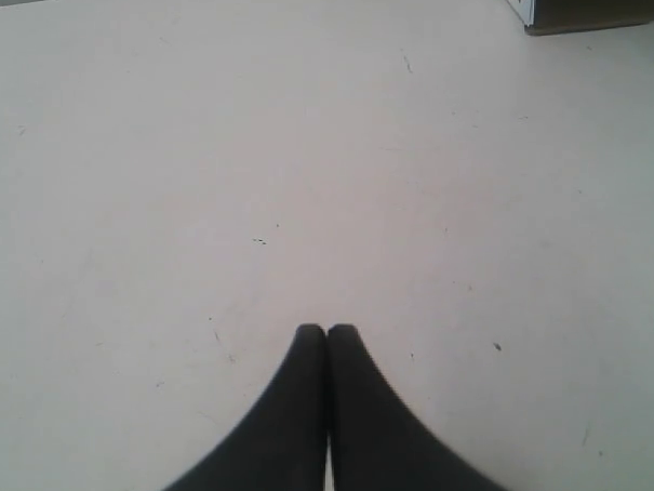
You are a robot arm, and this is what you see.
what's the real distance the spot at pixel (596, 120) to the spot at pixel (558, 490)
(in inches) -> Around 9.9 inches, point to point.
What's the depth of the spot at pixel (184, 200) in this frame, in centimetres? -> 35.4 centimetres, roughly.
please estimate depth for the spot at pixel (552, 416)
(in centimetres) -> The camera is 23.6 centimetres from the spot at pixel (552, 416).
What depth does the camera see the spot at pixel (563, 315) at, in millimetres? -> Its depth is about 268 millimetres.
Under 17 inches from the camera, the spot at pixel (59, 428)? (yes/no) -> yes
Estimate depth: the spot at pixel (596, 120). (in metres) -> Approximately 0.365 metres.
